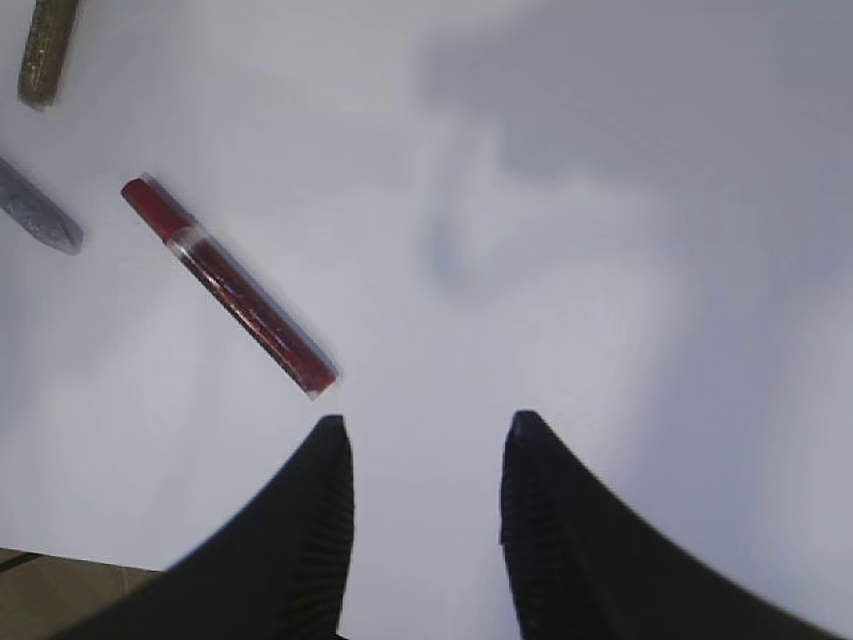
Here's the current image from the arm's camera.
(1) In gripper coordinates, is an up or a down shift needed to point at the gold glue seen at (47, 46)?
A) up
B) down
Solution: A
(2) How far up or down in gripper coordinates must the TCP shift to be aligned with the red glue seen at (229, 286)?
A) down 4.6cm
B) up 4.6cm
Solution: A
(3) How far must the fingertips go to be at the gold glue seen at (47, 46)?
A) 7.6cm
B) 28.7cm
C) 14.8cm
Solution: B
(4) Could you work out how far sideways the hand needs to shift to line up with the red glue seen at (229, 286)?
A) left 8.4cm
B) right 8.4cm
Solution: A
